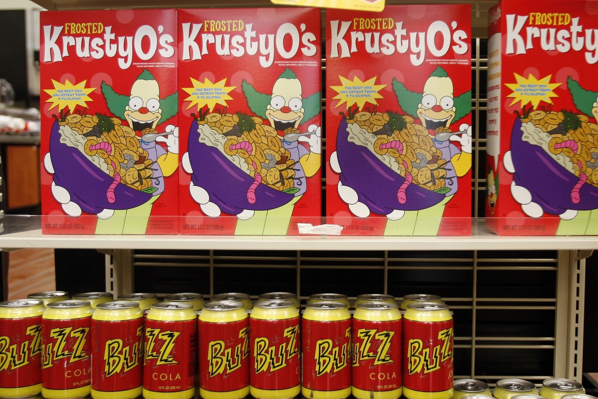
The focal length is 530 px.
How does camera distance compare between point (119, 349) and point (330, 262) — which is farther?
point (330, 262)

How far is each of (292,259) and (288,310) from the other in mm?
420

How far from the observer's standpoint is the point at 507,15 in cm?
101

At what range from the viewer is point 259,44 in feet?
3.50

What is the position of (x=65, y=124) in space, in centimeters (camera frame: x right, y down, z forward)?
(-47, -15, 111)

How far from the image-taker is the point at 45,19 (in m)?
1.10

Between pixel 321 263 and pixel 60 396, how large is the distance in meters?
0.69

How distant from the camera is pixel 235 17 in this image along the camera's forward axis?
107 cm

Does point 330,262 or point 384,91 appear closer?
point 384,91

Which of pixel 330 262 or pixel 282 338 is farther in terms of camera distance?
pixel 330 262

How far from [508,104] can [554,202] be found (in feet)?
0.70

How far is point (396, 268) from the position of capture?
1.44 m

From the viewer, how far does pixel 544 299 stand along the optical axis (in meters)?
1.33

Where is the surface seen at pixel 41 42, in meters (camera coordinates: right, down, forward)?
(-0.54, -0.33, 1.15)

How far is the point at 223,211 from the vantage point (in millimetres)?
1074

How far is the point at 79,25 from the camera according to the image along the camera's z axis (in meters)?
1.10

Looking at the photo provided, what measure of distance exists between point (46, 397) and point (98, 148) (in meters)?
0.50

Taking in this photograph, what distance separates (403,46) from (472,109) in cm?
23

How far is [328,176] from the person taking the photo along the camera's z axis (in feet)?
3.47

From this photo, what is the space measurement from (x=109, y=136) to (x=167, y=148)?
0.40 feet

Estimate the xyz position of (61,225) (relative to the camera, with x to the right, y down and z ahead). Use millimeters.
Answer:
(-476, 51, 1104)
